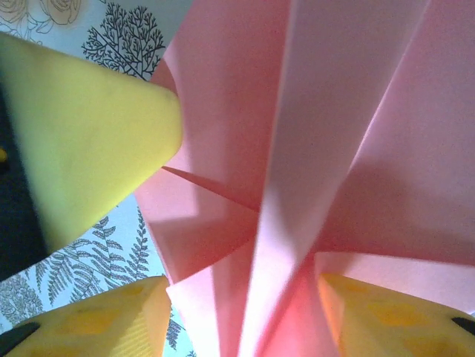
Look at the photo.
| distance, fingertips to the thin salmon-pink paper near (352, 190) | 1.8 inches |
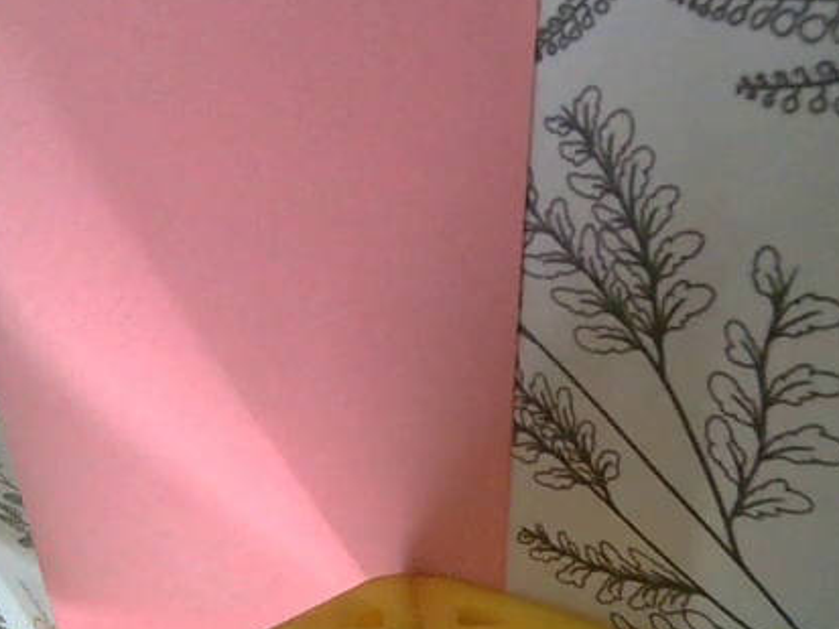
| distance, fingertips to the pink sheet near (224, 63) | 2.6 inches |
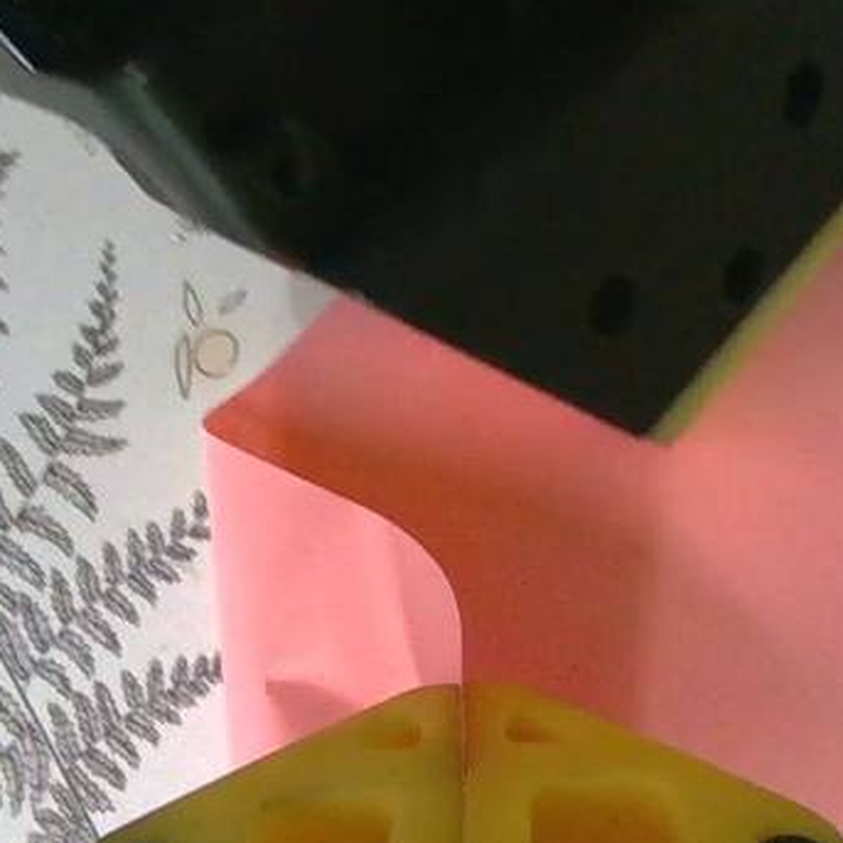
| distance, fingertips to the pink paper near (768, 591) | 2.0 inches |
